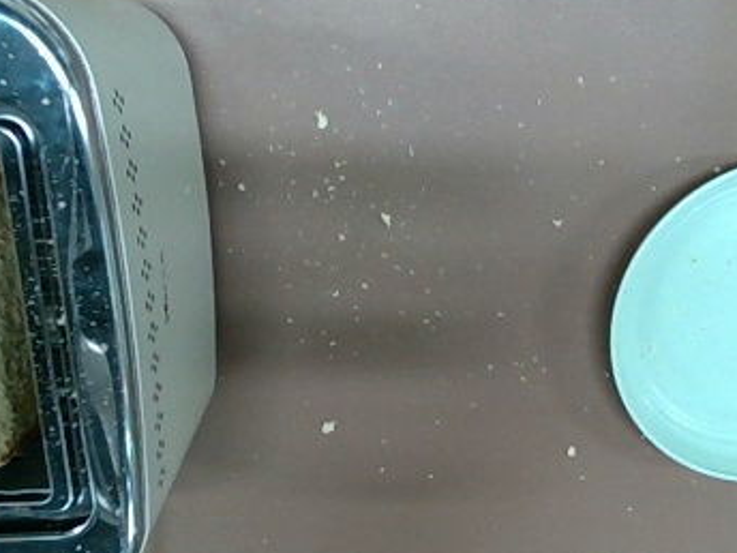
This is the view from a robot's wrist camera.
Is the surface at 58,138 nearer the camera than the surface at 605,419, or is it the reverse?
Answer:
the surface at 58,138
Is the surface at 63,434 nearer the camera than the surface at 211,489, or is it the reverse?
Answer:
the surface at 63,434
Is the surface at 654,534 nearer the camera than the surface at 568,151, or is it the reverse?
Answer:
the surface at 568,151
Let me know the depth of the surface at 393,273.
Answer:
48.3 cm
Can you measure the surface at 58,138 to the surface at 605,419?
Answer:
36.6 cm
